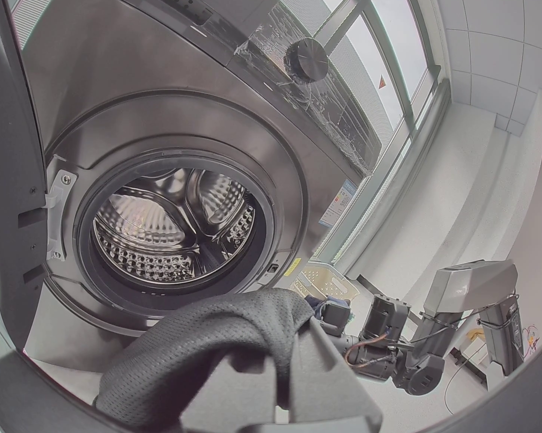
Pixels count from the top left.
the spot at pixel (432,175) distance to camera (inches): 71.4
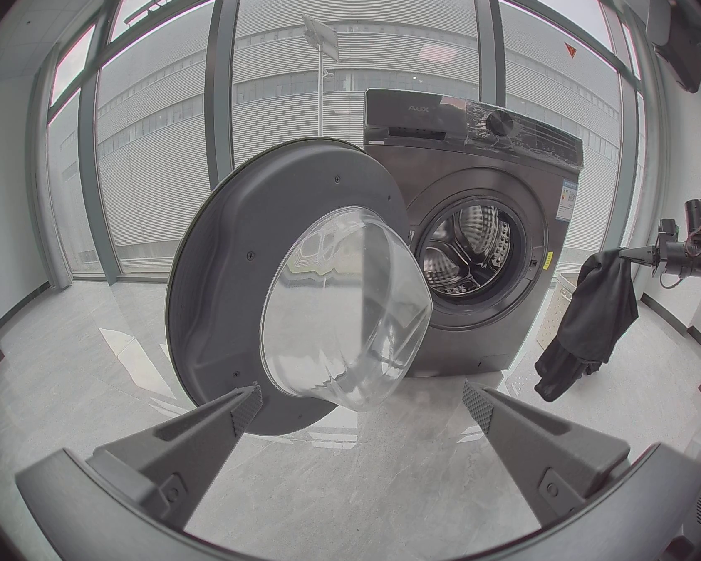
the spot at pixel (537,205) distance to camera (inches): 16.8
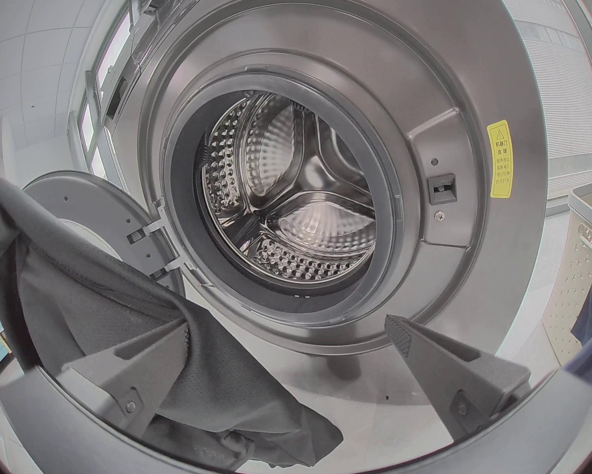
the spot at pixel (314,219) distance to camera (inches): 20.2
